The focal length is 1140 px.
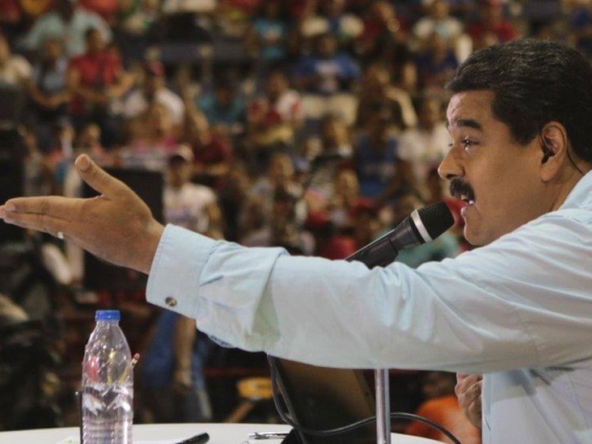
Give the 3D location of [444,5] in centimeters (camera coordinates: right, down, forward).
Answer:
(133, -194, 1018)

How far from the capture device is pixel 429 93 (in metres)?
9.21

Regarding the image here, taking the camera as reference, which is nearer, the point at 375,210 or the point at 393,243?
the point at 393,243

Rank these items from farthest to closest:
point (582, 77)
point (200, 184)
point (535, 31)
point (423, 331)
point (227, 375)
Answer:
1. point (535, 31)
2. point (200, 184)
3. point (227, 375)
4. point (582, 77)
5. point (423, 331)

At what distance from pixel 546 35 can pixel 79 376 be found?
5517 millimetres

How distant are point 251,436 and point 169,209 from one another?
530cm

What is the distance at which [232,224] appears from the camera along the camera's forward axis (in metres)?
7.89

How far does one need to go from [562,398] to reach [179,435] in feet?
3.20

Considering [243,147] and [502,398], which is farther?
[243,147]

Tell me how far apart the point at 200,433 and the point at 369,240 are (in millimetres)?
4360

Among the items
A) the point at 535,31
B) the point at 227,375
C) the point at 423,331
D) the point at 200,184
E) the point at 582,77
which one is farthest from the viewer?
the point at 535,31

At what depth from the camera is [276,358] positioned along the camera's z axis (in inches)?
76.0

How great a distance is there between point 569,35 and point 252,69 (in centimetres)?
290

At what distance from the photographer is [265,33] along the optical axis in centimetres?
1048

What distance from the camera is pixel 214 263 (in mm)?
1558

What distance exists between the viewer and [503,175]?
185 cm

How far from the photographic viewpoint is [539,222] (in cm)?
166

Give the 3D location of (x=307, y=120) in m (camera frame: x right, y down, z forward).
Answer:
(0.10, -0.87, 9.80)

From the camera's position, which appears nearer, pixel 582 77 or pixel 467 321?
pixel 467 321

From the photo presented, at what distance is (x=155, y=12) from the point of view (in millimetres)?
11008

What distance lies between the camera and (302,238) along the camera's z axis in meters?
6.99

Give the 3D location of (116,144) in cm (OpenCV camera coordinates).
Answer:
(-142, -61, 902)

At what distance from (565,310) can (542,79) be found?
0.43 m
